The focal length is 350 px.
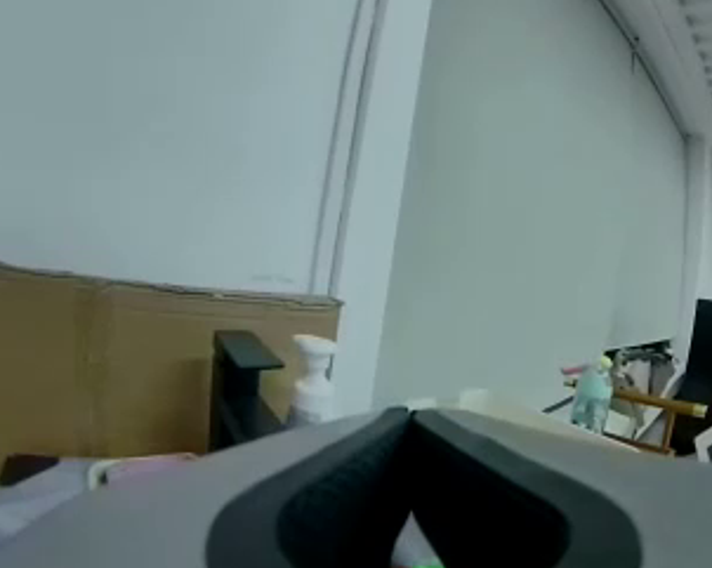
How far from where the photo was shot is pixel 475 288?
99.8 cm

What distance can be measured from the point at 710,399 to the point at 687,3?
257.4 cm

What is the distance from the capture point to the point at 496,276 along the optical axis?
1.05 meters

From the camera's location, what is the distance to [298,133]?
48.2cm

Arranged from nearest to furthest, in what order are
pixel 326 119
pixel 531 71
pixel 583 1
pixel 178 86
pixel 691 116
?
1. pixel 178 86
2. pixel 326 119
3. pixel 531 71
4. pixel 583 1
5. pixel 691 116

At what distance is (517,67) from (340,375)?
3.605 ft

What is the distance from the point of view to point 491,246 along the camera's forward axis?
3.311 ft

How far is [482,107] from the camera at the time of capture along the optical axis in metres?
0.90

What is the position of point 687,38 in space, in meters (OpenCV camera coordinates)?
(2.374, -1.748, 1.523)

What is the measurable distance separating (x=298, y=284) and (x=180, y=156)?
233mm

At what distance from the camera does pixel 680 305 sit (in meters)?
2.58

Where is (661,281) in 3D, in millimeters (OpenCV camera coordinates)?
(2381, 48, 2193)

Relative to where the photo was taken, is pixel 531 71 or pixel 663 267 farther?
pixel 663 267

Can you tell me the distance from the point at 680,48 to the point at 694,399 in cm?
239.0

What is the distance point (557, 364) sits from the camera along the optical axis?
4.506 ft

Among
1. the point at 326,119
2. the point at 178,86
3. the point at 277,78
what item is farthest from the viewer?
the point at 326,119

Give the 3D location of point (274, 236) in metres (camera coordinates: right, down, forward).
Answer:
(-0.114, -0.064, 0.491)

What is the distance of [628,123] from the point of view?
1542mm

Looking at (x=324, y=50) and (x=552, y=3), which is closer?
(x=324, y=50)

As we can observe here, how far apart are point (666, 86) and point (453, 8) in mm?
2546

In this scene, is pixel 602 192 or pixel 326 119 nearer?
pixel 326 119

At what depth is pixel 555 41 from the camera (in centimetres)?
106.5

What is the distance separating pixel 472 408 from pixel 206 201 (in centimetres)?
64.2
